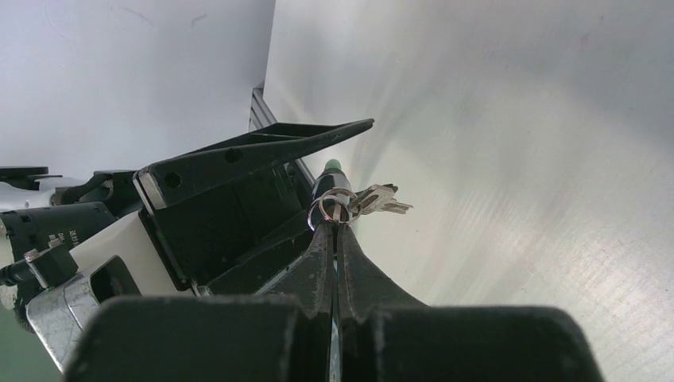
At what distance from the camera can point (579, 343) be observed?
0.03 meters

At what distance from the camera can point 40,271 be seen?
130mm

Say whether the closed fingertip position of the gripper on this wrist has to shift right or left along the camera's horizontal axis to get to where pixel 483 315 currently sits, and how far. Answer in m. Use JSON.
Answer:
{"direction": "right", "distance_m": 0.016}

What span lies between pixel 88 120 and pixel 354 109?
54.9 cm

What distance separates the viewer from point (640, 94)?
0.16 metres

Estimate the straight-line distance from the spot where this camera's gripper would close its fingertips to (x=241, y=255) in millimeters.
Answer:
79

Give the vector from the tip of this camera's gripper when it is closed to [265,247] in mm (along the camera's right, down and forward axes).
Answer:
(-41, 15, 47)

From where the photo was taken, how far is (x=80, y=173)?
2.257 feet

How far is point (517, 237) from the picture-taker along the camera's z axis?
0.715 feet

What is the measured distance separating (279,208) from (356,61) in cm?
21.8

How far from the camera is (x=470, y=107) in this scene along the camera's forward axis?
9.62 inches

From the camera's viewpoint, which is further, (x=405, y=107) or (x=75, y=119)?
(x=75, y=119)

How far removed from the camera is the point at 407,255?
0.32m

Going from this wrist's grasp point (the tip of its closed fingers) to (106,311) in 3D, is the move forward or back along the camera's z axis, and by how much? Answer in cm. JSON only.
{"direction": "back", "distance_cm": 11.5}

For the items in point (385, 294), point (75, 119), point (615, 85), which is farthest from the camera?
point (75, 119)

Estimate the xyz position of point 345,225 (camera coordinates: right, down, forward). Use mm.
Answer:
(2, 14, 139)

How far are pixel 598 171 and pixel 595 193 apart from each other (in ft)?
0.04

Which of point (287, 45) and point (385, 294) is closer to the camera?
point (385, 294)

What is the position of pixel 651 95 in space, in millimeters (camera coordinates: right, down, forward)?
(143, -44, 156)

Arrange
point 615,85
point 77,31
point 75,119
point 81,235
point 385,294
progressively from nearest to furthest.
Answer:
point 385,294
point 615,85
point 81,235
point 77,31
point 75,119

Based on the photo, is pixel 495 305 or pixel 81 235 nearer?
pixel 81 235

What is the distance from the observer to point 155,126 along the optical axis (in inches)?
27.28

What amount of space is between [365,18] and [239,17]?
38.1 centimetres

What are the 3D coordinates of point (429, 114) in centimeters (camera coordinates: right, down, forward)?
(7.3, -6.2, 28.1)

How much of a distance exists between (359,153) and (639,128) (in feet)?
0.81

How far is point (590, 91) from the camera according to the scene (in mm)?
177

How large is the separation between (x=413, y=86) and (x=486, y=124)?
0.09m
